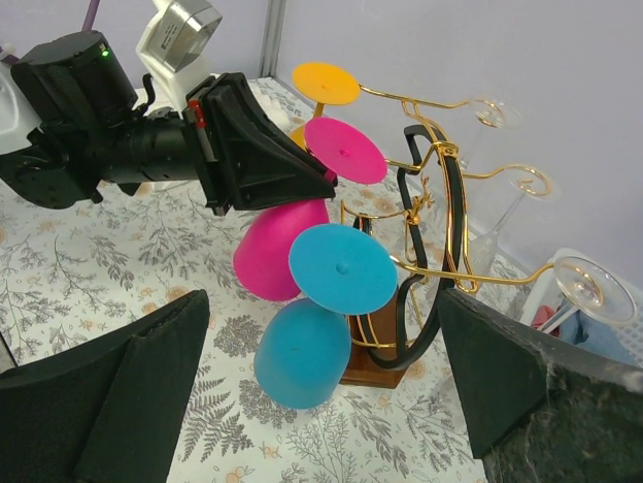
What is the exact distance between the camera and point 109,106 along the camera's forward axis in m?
0.31

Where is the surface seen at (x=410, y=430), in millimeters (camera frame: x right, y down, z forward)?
(107, 226, 476)

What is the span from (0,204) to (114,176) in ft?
1.09

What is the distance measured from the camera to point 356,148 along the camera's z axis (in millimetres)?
329

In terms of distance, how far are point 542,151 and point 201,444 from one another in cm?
65.8

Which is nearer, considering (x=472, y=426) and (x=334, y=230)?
(x=472, y=426)

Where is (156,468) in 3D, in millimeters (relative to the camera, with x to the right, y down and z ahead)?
(-43, 59, 104)

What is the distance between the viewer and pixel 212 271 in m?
0.56

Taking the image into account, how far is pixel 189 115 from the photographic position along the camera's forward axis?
0.29 metres

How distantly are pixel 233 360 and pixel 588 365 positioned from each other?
1.489ft

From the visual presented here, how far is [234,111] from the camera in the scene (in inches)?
11.79

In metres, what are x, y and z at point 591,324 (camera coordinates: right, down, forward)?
(0.367, 0.113, 0.537)

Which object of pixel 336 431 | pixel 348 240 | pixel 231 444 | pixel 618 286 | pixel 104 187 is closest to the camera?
pixel 348 240

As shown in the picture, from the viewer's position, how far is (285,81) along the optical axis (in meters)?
1.02

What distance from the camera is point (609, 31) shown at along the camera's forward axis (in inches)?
21.45

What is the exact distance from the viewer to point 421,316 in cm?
60.2

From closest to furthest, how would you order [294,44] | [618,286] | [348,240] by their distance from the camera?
[348,240] → [618,286] → [294,44]

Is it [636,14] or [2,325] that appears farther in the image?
[636,14]

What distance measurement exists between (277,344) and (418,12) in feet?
2.19

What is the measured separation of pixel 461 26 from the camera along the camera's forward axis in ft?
2.22

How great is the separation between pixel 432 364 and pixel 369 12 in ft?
2.18

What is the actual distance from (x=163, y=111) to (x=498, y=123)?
1.213 feet

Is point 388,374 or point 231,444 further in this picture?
point 388,374
